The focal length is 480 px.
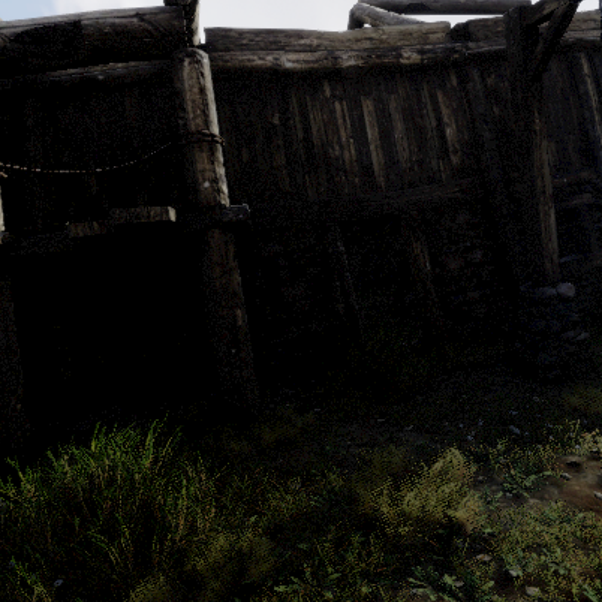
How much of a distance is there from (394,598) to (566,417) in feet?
9.42

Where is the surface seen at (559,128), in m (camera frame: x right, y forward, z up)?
(4.93, 8.48, 3.30)

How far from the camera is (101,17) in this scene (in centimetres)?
527

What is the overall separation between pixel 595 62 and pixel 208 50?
725 cm

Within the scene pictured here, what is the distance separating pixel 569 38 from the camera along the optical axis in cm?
843

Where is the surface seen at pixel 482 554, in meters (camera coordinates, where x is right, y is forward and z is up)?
(1.21, 3.08, -1.65)

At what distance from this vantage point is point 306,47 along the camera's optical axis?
7.90 metres

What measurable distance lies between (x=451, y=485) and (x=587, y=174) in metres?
7.62

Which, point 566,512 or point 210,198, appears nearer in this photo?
point 566,512

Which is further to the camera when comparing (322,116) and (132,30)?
(322,116)

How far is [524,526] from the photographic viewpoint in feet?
10.9

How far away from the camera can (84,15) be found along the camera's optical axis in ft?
17.3

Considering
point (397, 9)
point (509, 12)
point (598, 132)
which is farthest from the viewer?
point (397, 9)

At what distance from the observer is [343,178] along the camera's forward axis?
7.93 metres

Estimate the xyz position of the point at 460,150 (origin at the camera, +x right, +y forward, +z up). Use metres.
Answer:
(2.89, 8.20, 2.71)

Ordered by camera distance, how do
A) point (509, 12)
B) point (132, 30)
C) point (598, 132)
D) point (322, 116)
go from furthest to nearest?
point (598, 132)
point (322, 116)
point (509, 12)
point (132, 30)

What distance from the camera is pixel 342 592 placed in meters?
2.90

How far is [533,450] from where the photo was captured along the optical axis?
4.39m

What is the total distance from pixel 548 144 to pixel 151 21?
7018mm

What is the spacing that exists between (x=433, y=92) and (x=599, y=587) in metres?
7.77

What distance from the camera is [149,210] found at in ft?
15.0

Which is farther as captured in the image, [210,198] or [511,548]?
[210,198]

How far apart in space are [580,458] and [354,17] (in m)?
12.8
